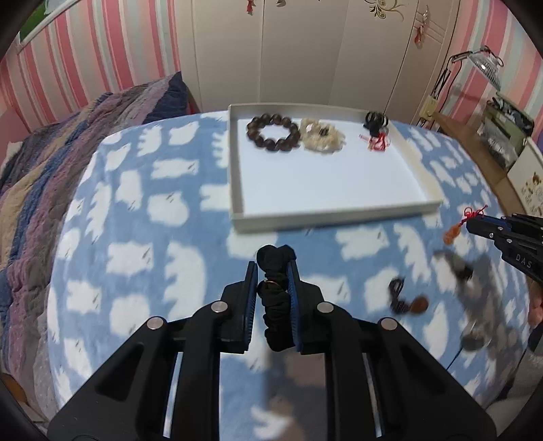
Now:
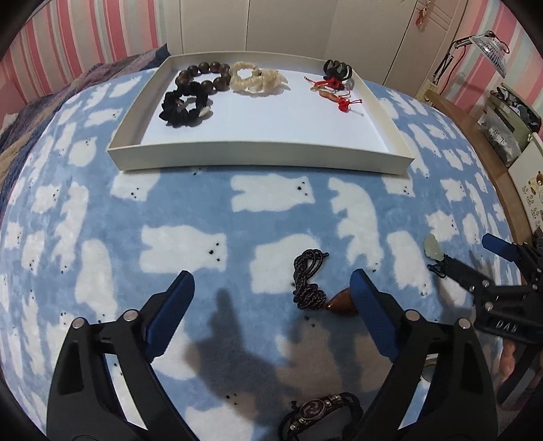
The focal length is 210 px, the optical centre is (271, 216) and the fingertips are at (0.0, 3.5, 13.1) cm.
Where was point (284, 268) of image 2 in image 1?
[383, 292]
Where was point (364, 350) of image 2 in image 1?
[429, 333]
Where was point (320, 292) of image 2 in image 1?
[405, 303]
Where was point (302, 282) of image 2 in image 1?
[394, 299]
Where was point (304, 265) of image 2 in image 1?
[394, 288]
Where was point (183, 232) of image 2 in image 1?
[317, 279]
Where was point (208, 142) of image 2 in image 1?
[322, 212]
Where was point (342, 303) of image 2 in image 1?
[416, 307]
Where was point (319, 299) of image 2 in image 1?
[405, 307]
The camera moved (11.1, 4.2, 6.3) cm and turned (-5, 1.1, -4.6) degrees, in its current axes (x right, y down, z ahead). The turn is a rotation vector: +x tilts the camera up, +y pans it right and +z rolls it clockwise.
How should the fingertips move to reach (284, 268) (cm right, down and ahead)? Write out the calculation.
In image 1: (383, 292)
Lens distortion: too large to triangulate
Estimated depth ≈ 16.0 cm
Right of the camera = (x - centre x) × depth / focal length = (284 - 271) × 16.0 / 210 = 1.0 cm
Down from the camera = (y - centre y) × depth / focal length = (268 - 216) × 16.0 / 210 = 4.0 cm
From the fingertips = (right, down, depth) - fingertips = (1.0, 4.0, 16.0) - (0.0, 3.5, 13.1) = (1.0, 0.5, 2.9) cm
Between the fingers? no
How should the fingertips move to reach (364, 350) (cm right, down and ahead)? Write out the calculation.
In image 1: (429, 333)
Lens distortion: too large to triangulate
Estimated depth ≈ 13.4 cm
Right of the camera ≈ 7.6 cm
Down from the camera ≈ 11.0 cm
From the fingertips = (right, down, depth) - fingertips = (7.6, 11.0, 13.4) - (0.0, 3.5, 13.1) = (7.6, 7.5, 0.3) cm
Between the fingers? no
